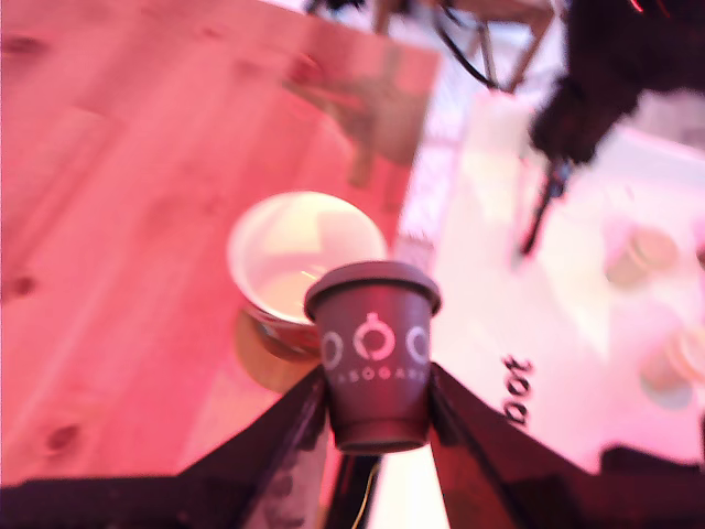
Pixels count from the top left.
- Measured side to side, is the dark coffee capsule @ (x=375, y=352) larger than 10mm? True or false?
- true
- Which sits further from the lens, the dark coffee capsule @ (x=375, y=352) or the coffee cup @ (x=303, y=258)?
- the coffee cup
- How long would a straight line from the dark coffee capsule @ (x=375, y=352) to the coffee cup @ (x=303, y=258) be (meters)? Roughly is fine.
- approx. 0.21m
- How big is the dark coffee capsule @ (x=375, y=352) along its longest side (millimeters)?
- approx. 41mm
